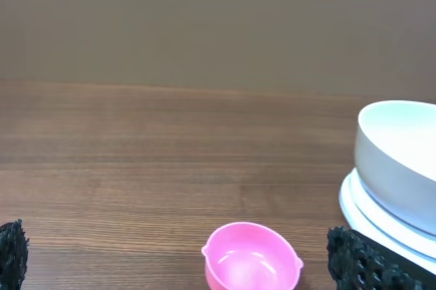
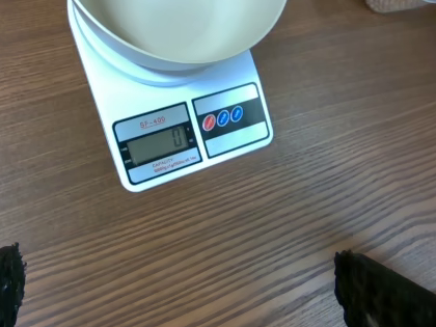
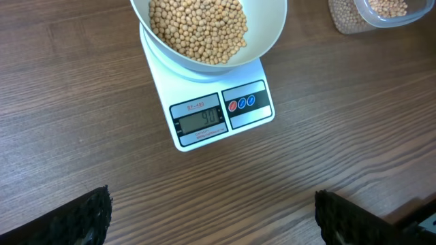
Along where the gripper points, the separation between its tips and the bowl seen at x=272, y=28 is 0.20m.
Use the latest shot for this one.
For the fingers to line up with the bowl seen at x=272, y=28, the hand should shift 0.06m right.
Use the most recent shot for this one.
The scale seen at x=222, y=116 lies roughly 0.21m from the fingertips.
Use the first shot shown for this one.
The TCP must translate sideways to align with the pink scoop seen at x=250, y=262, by 0.06m right.
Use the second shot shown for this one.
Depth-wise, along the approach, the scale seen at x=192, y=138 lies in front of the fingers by 0.20m.
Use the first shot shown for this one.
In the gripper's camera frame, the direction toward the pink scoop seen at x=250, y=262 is down.
